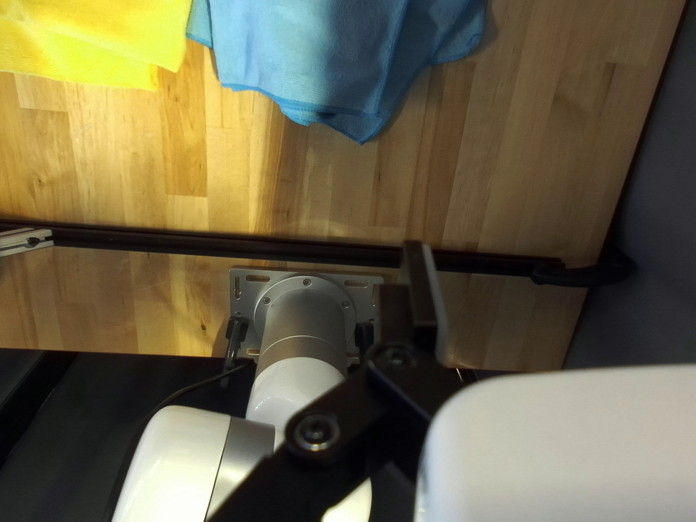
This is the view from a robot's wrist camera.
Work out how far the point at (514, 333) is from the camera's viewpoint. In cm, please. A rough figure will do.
67 centimetres.
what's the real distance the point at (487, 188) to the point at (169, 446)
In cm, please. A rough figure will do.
43 centimetres.
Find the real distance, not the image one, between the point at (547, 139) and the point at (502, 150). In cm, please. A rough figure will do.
5 centimetres.
